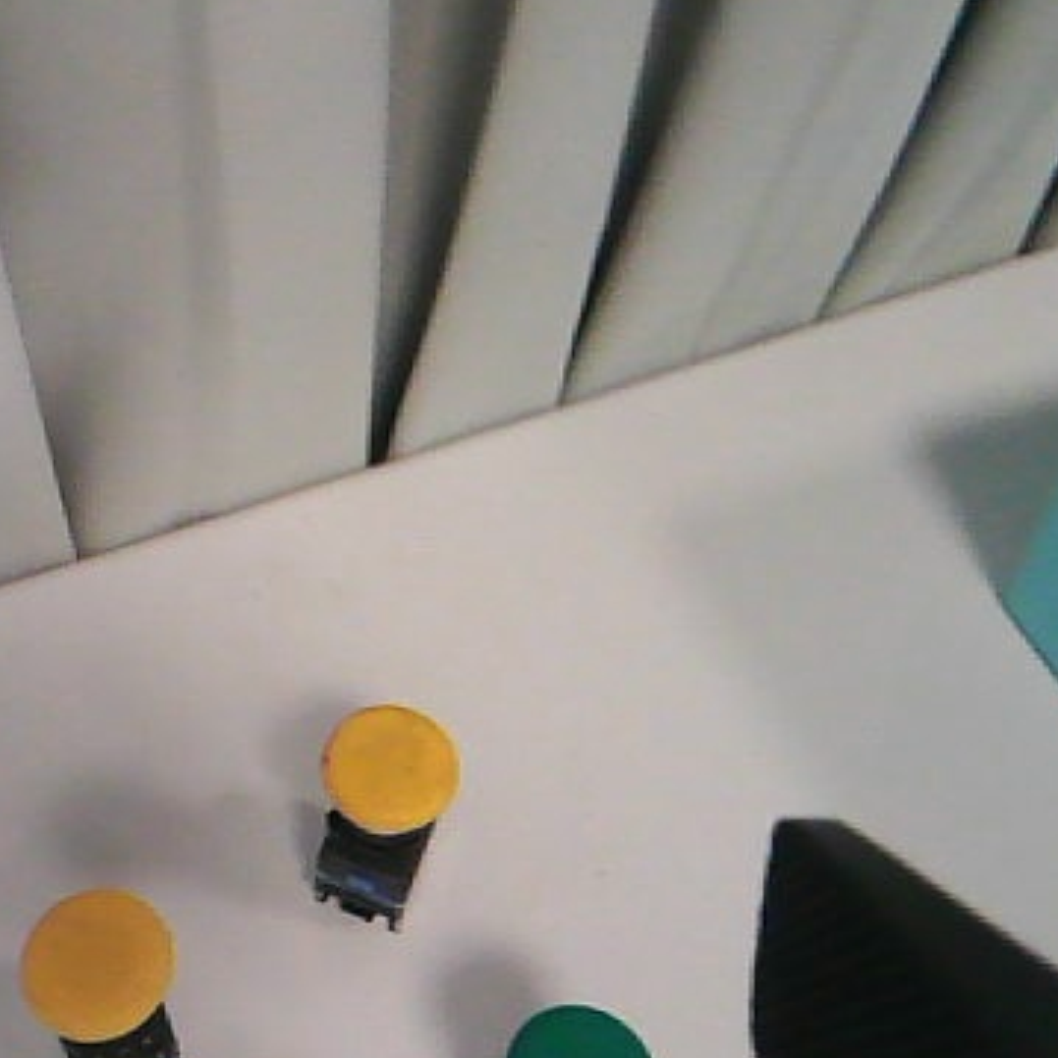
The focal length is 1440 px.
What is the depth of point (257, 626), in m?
0.514
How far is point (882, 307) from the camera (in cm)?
61.9
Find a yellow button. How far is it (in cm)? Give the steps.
Pixel: (98, 956)
Edge pixels: (46, 914), (148, 1016)
Size in pixels = sqrt((148 - 46)^2 + (1016 - 914)^2) = 144 px
Actual size: about 3.7 cm
Depth = focal length * actual size / size in pixels = 1440 * 3.7 / 144 = 37.0 cm
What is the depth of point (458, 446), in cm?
56.4
